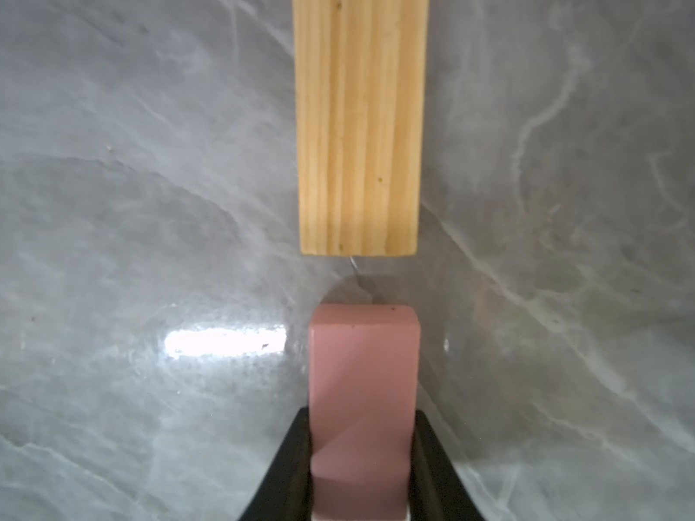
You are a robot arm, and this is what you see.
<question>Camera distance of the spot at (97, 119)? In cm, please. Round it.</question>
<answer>Approximately 8 centimeters.</answer>
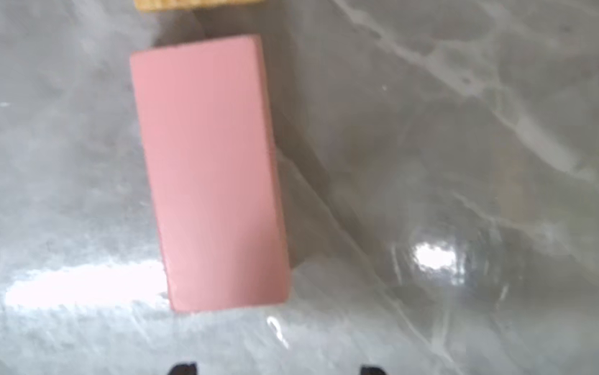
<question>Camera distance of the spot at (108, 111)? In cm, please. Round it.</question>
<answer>Approximately 12 centimeters.</answer>
